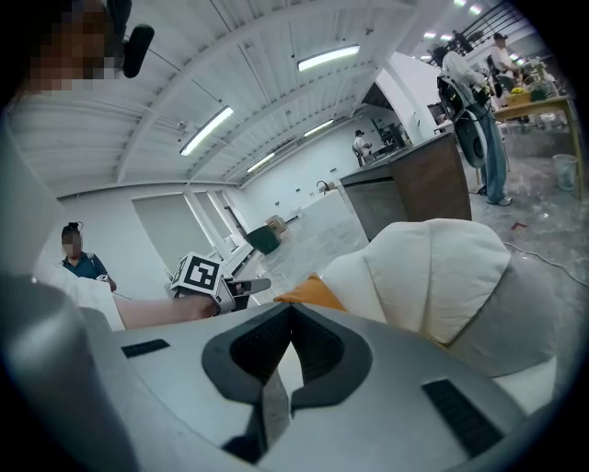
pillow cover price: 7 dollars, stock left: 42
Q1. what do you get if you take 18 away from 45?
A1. 27

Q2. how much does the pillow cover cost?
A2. the pillow cover costs 7 dollars.

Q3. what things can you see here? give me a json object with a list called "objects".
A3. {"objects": ["gripper jaws", "white cushion", "orange cushion or cloth", "black and white square marker", "people", "counter with a wood-look side", "wooden table", "dark green bin", "ceiling lights"]}

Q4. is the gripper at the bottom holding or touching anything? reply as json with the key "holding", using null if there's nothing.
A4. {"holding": null}

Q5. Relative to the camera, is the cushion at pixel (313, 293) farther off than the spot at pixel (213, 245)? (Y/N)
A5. N.

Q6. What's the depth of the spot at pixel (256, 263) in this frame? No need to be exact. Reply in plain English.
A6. I'd say 331 cm.

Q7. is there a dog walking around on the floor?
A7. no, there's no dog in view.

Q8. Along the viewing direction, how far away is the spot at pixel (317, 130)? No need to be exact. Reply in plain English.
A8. 424 cm.

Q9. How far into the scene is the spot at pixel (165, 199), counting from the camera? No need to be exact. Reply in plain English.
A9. Somewhere near 246 cm.

